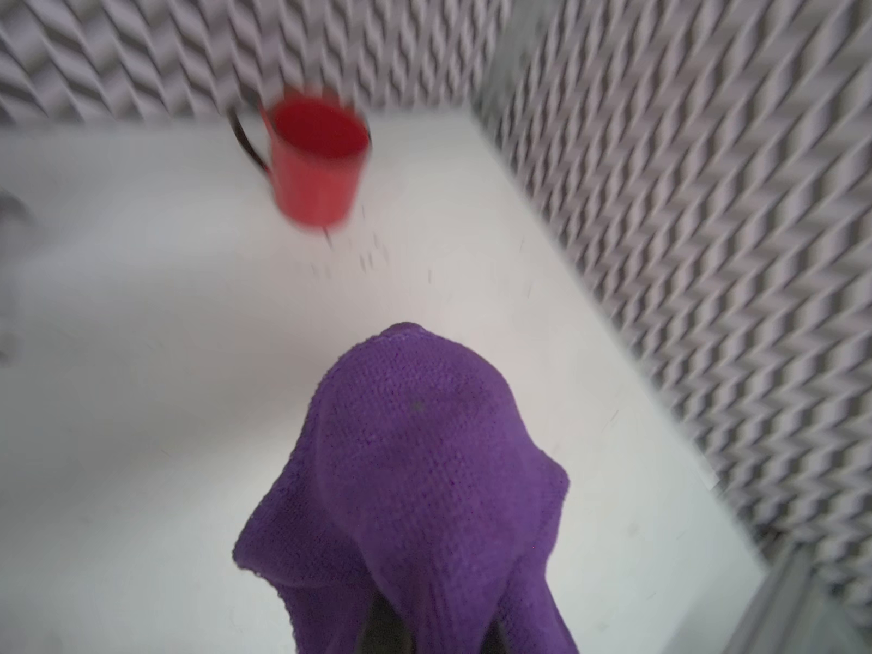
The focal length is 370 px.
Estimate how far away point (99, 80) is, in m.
0.345
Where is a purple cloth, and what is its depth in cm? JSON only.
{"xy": [412, 505], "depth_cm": 8.0}
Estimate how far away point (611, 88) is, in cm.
46.4
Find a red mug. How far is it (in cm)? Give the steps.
Position in the image: (318, 132)
Edge pixels: (268, 176), (362, 119)
Apparent span = sqrt((362 - 268)^2 + (176 - 119)^2) = 110 px
True span: about 10.6 cm
Distance from the camera = focal length * true span / apparent span = 370 * 10.6 / 110 = 35.7 cm
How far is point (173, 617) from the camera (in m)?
0.239
